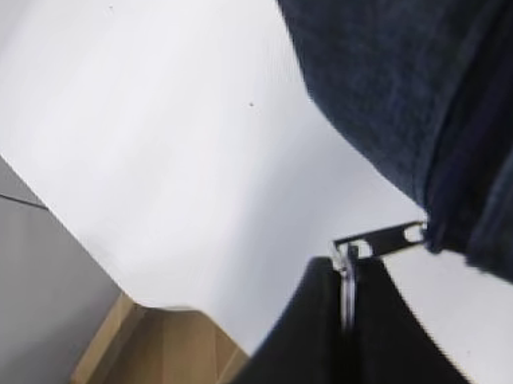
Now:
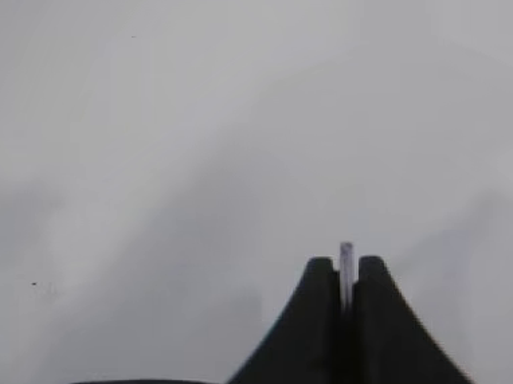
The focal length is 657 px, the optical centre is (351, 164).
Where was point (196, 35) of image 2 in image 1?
out of view
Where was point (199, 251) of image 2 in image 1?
out of view
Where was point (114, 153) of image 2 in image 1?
out of view
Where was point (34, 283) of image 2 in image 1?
out of view
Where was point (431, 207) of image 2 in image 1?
out of view
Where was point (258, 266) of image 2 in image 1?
out of view
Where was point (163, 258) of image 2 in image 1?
out of view
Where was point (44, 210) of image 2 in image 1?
out of view
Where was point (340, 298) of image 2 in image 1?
on the gripper
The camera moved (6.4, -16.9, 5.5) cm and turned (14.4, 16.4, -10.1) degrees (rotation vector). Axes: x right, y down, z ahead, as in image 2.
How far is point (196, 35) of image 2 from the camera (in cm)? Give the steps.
Same point in image 1: out of view, so can't triangulate
Depth by eye ≈ 46.9 cm
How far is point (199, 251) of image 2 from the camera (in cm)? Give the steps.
Same point in image 1: out of view, so can't triangulate
Depth by eye ≈ 35.8 cm
